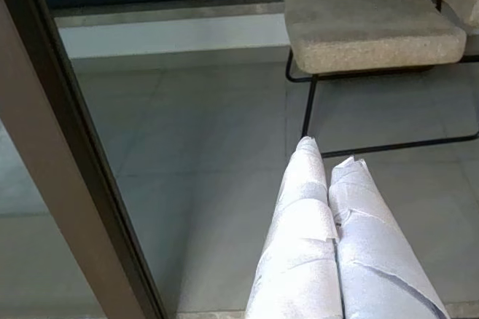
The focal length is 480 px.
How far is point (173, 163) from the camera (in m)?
1.707
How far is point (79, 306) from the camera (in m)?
1.255
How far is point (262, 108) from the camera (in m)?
1.918
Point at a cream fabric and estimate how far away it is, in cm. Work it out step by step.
Pixel: (364, 25)
Opposite edges: (287, 30), (445, 17)
Span in pixels = √((445 − 287)² + (30 − 17)²) = 159 px
Actual span ≈ 52.2 cm
Distance from the camera = focal length × actual span ÷ span in pixels = 480 × 52.2 ÷ 159 = 157.6 cm
